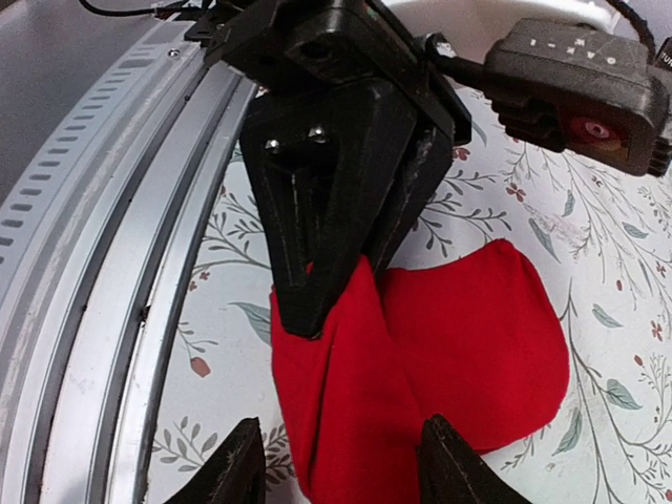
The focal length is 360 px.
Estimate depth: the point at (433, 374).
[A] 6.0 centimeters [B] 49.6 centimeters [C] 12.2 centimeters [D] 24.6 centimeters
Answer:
C
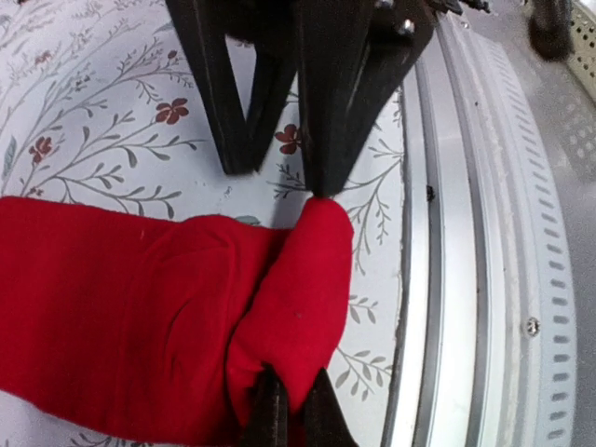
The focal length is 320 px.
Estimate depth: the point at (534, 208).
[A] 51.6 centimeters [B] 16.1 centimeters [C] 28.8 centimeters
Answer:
B
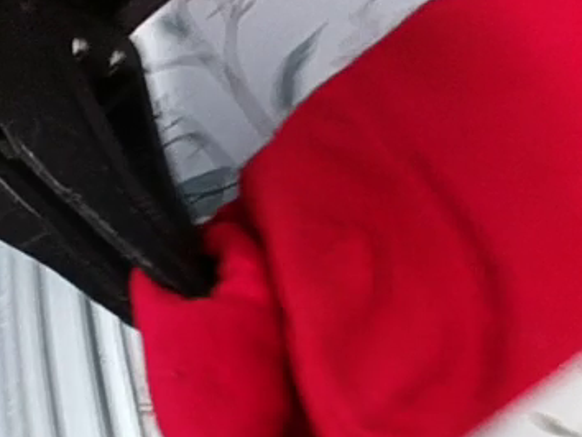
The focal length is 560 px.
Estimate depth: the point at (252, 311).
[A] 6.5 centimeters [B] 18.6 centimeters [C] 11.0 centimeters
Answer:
C
